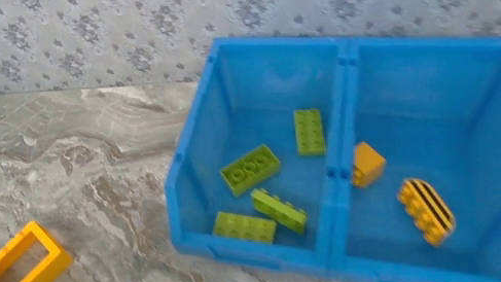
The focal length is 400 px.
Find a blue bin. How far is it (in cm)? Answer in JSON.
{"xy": [279, 256], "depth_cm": 37.3}
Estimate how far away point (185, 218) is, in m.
0.407
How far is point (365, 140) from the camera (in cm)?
47.9
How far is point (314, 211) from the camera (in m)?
0.445
